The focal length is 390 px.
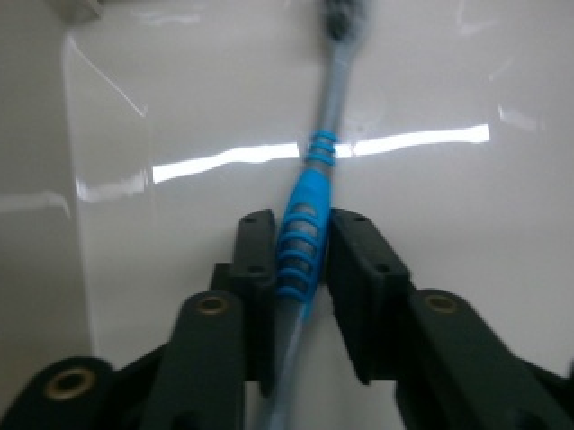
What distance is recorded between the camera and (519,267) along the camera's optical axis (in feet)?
0.389

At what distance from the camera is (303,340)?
0.371ft

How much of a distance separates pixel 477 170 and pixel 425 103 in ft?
0.084

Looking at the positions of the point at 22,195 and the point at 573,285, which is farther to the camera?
the point at 573,285

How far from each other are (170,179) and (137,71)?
0.035 m

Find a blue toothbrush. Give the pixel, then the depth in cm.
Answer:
[304,238], 8.7 cm

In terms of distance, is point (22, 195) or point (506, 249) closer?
point (22, 195)

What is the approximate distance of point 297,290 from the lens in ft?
0.284

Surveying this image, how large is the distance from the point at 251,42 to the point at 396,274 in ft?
0.284

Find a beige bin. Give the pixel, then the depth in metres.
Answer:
(474, 225), 0.119 metres

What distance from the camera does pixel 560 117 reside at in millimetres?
123

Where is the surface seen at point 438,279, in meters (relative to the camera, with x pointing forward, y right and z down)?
(0.117, 0.044, 0.019)

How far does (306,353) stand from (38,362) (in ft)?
0.228

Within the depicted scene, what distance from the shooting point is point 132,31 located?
0.118 m

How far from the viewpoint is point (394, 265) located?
7.1 cm

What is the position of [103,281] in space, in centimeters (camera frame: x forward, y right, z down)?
(11.2, -5.4, 2.0)

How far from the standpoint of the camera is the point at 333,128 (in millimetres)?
116

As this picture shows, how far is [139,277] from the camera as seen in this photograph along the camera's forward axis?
11.3cm
